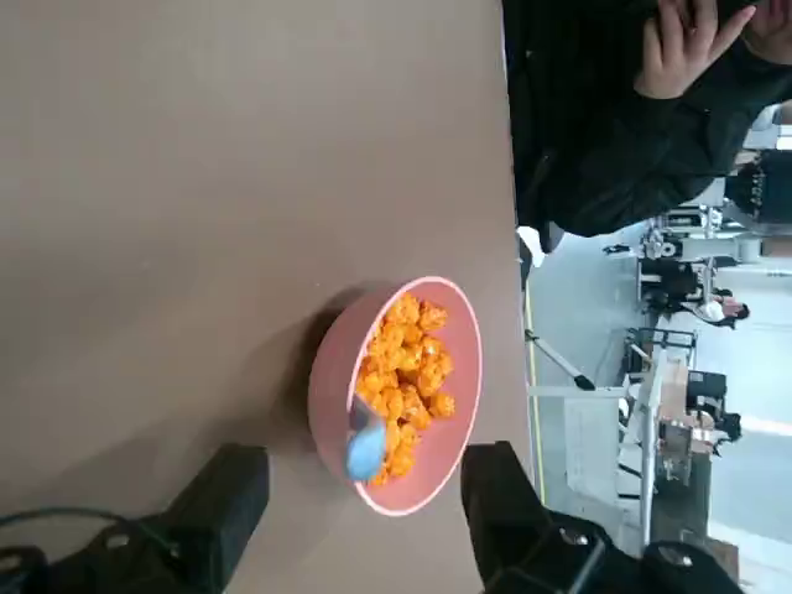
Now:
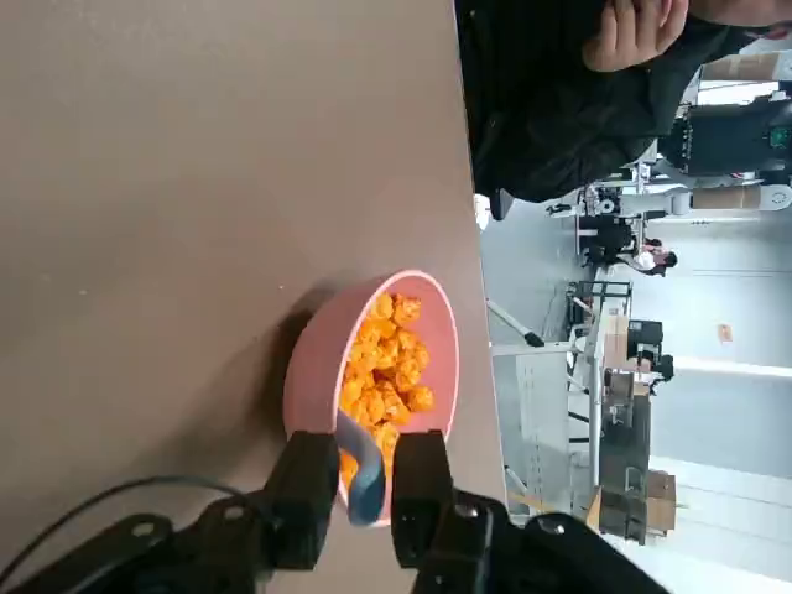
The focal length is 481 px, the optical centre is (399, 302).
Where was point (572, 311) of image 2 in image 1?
[630, 359]
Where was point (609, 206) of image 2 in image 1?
[670, 249]
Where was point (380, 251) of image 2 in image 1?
[414, 264]
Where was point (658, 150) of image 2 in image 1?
[725, 194]
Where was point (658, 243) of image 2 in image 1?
[729, 293]
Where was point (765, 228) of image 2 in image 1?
out of view
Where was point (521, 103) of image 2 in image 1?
[573, 139]
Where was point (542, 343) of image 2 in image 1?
[593, 387]
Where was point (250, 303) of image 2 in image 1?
[285, 295]
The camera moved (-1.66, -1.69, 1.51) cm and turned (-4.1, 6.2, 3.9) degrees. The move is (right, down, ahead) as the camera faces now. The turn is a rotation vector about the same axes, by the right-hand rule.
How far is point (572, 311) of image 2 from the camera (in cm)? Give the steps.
Same point in image 1: (630, 359)
Lens distortion: small
Without the rotation = (630, 359) rotated by (4.1, -6.2, -3.9) degrees = (570, 309)
Parallax in x = 570 - 572 = -2 px, too small to triangulate
Estimated depth ≈ 556.4 cm
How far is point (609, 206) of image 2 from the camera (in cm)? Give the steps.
Same point in image 1: (670, 249)
Lens distortion: small
Without the rotation = (670, 249) rotated by (4.1, -6.2, -3.9) degrees = (603, 202)
Parallax in x = 603 - 609 = -6 px, too small to triangulate
Estimated depth ≈ 196.7 cm
